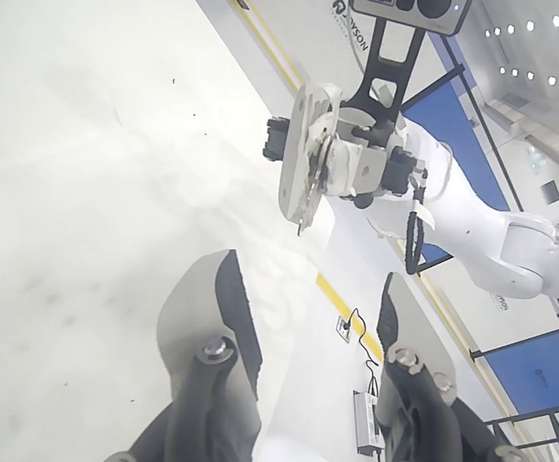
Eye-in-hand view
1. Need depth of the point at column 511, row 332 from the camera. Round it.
3.43 metres
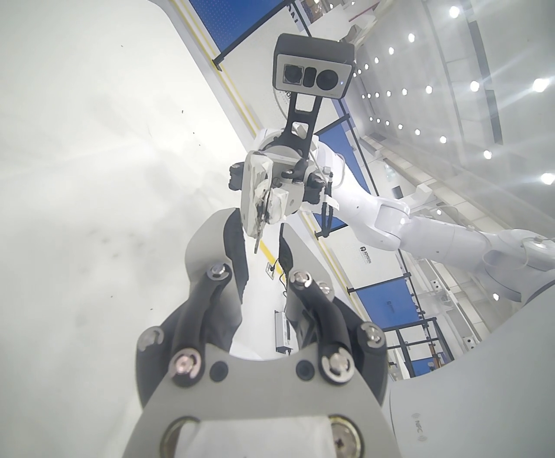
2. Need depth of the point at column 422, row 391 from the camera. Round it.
0.34 metres
